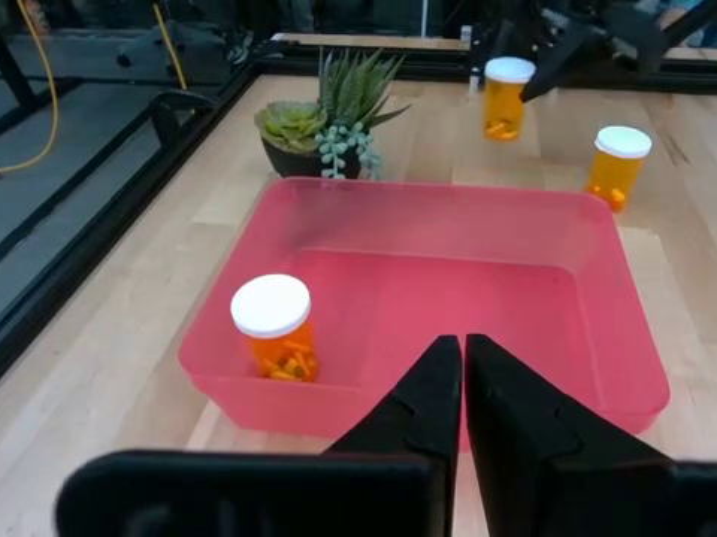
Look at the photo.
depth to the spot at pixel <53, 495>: 28.0 centimetres
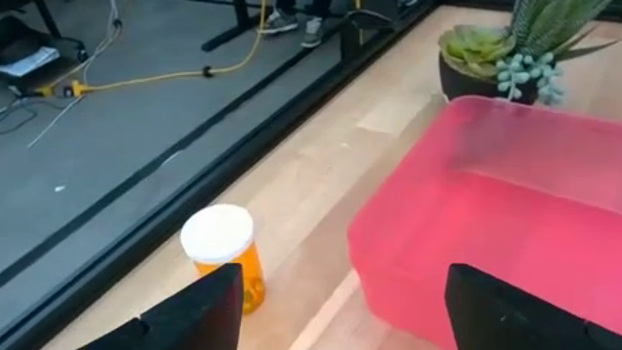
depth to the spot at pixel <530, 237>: 32.0 centimetres
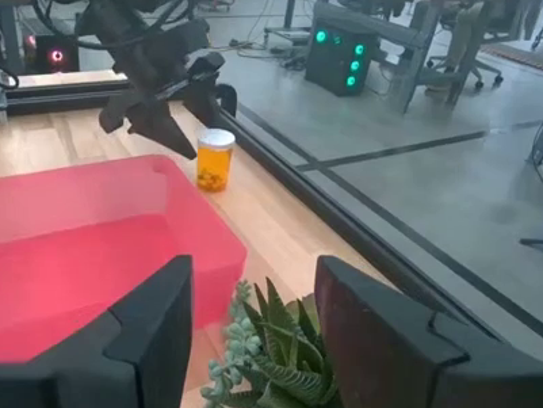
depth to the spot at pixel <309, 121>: 336.5 centimetres
